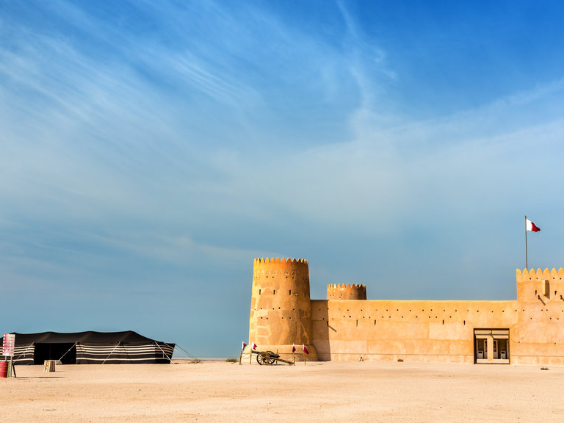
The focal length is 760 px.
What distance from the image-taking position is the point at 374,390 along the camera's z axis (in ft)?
75.1

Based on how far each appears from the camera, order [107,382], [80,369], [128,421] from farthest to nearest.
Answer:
[80,369], [107,382], [128,421]

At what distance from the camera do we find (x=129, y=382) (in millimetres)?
26893

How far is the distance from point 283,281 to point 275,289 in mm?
671

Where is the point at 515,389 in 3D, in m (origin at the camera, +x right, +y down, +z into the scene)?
(7.31, 5.57, 23.49)

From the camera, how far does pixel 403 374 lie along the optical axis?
1267 inches

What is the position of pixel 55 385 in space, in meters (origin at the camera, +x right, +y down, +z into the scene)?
(-7.58, 5.82, 25.69)

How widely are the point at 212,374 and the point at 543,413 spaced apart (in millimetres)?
18406

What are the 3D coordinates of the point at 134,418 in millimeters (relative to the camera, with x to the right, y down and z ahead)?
(-3030, 4241, 15670)

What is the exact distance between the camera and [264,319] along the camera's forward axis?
147 feet

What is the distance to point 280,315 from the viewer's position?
1749 inches

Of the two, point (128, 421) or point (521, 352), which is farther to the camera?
point (521, 352)

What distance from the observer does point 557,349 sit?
42.2 meters

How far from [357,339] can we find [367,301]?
2.33 m

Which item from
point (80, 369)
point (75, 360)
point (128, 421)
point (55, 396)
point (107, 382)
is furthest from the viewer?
point (75, 360)

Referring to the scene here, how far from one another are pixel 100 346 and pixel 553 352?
26.0 metres

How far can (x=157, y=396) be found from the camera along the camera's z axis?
68.0 ft

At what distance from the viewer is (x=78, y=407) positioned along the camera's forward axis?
17947mm

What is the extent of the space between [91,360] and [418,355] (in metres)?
19.0

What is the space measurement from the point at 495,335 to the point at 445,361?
10.9 feet

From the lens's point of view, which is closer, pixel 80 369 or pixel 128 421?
pixel 128 421

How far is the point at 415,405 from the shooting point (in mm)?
18169

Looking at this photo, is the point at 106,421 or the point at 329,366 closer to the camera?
the point at 106,421
